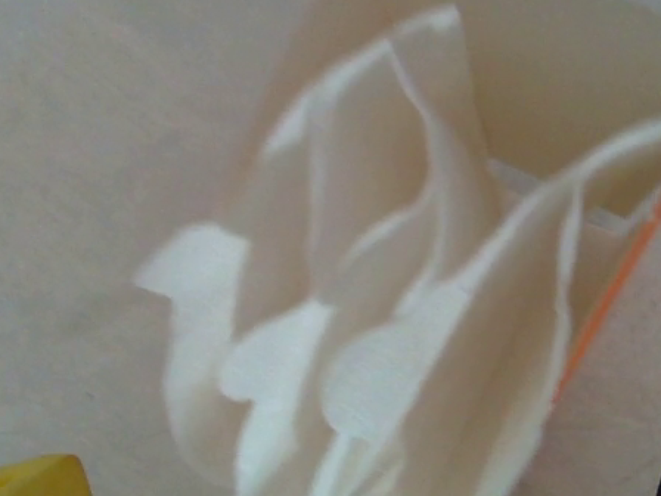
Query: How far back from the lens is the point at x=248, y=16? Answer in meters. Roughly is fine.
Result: That's 0.21 meters.
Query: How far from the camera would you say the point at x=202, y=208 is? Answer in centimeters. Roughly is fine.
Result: About 20 centimeters.
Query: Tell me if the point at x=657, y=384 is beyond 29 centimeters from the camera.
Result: no
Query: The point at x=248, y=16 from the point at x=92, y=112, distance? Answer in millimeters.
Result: It comes to 70 millimeters.
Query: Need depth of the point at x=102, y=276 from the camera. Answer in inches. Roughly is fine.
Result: 8 inches or so.
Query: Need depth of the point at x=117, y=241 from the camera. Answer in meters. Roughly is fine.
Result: Its depth is about 0.21 meters.
